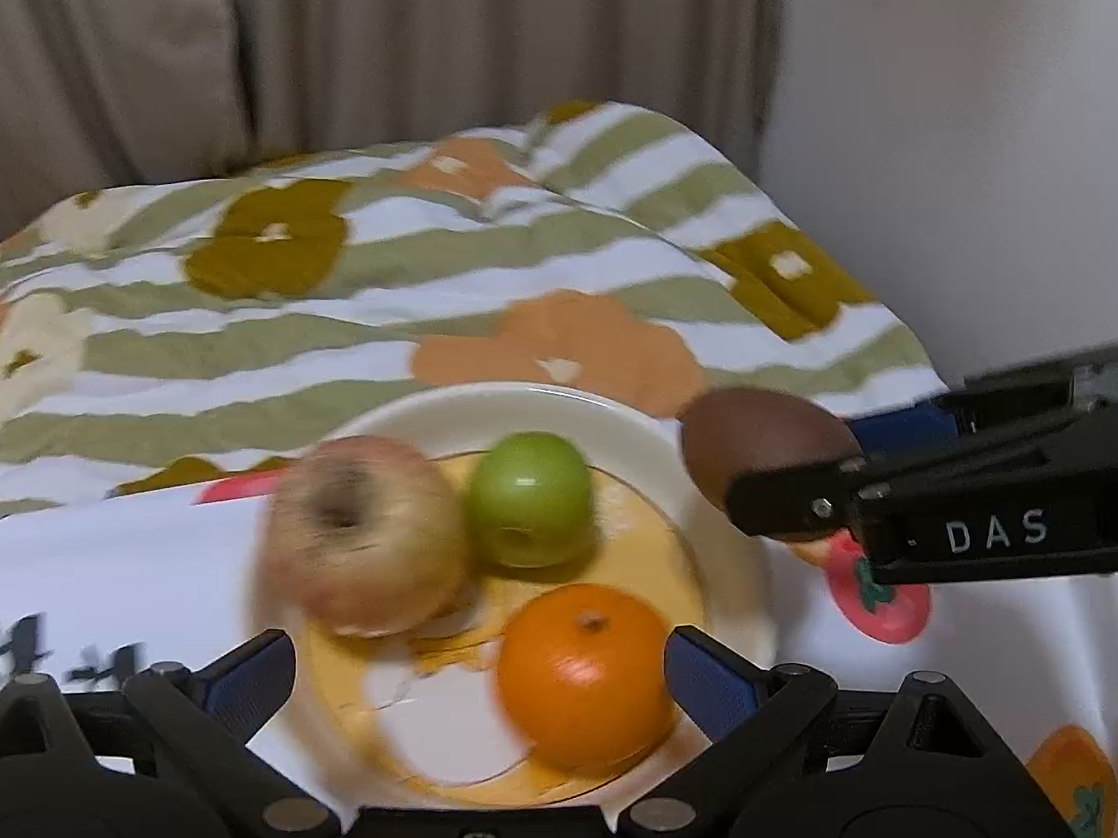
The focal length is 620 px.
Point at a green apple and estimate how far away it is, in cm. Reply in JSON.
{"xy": [531, 493], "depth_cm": 22.3}
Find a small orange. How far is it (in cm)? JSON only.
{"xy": [582, 689], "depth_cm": 17.5}
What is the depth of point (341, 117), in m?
1.031
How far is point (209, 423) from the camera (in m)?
0.610
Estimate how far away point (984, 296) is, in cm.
64.0
